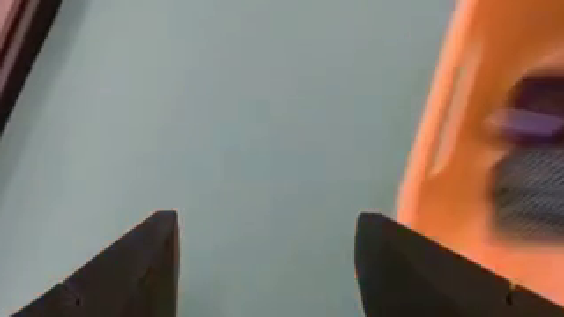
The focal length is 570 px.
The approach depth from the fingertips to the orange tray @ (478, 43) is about 0.089 m.
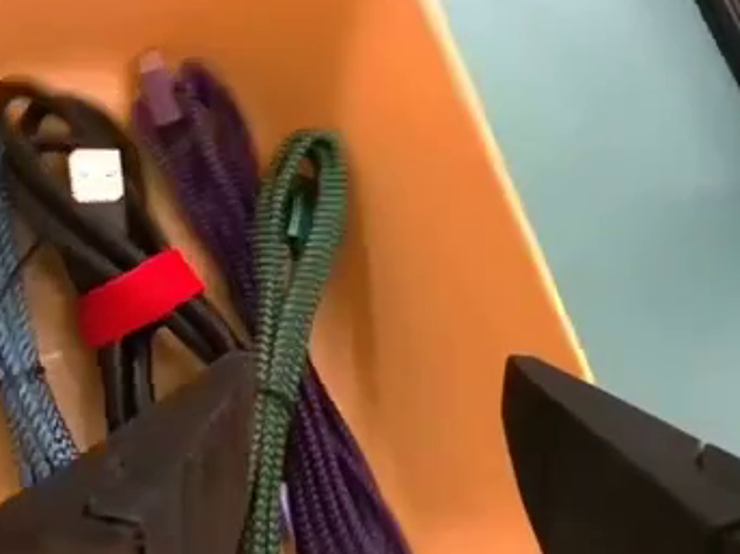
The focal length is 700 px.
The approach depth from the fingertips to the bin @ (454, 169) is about 0.082 m.
